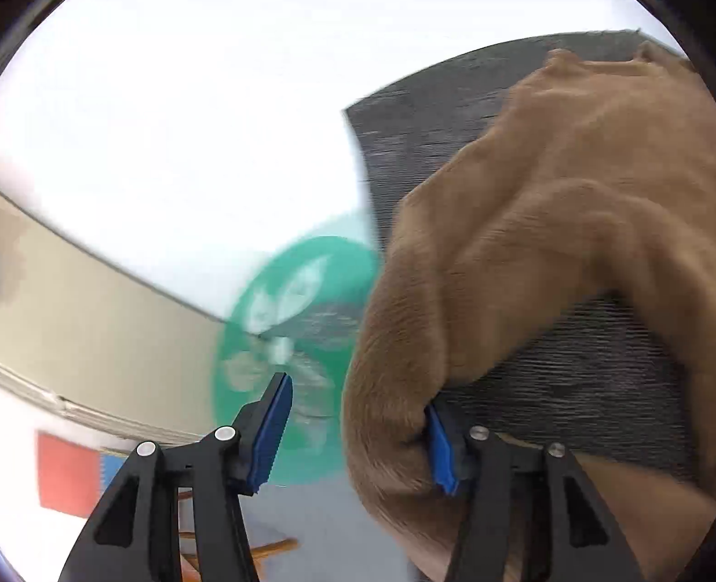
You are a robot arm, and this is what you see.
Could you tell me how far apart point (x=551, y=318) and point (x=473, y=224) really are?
6 centimetres
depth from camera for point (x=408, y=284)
10 centimetres
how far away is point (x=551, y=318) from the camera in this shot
12 centimetres
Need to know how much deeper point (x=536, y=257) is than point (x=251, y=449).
5 centimetres
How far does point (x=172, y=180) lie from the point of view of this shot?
39 centimetres
